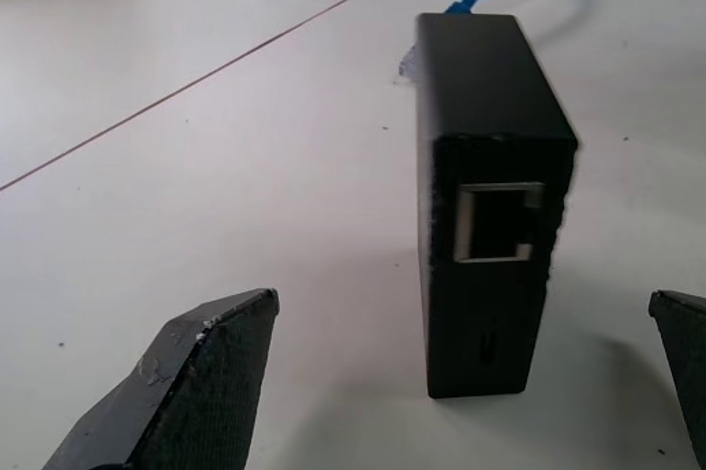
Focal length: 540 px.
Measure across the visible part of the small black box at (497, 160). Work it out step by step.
Actual size ≈ 7.1 cm
Edge pixels: (496, 16), (500, 393)
Apparent size = √((500 - 496)² + (393 - 16)²) = 377 px
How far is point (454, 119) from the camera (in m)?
0.072
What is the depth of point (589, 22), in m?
0.224
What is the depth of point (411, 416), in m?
0.103
